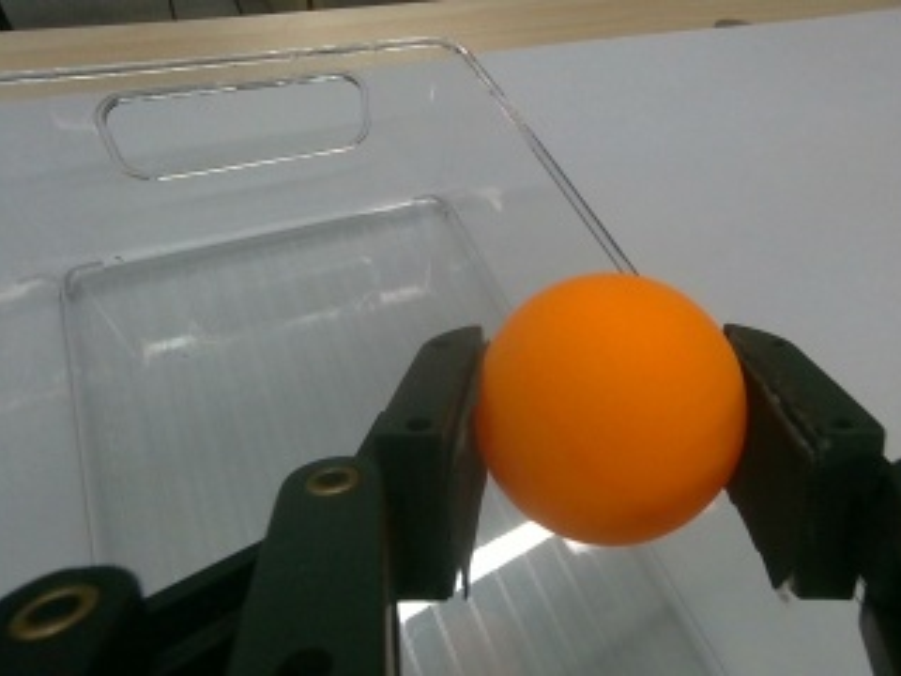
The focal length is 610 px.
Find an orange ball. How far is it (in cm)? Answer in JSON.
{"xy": [612, 401], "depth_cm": 7.1}
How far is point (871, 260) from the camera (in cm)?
31.8
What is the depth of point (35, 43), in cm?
33.4
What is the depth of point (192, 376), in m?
0.216
